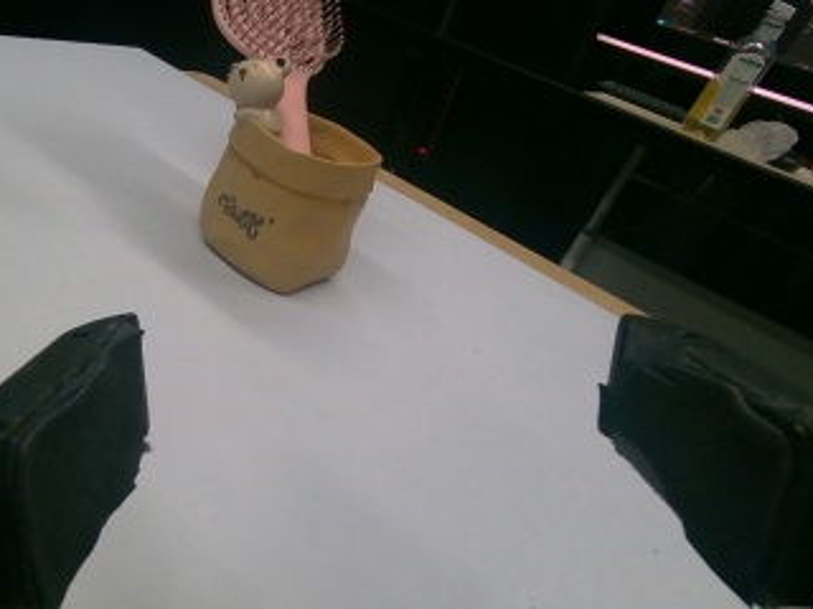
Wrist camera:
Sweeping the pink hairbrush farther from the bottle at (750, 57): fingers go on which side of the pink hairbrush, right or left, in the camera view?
Right.

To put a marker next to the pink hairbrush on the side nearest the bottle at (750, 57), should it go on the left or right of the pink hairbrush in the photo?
Right.

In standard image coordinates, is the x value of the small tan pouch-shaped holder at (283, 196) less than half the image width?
Yes.

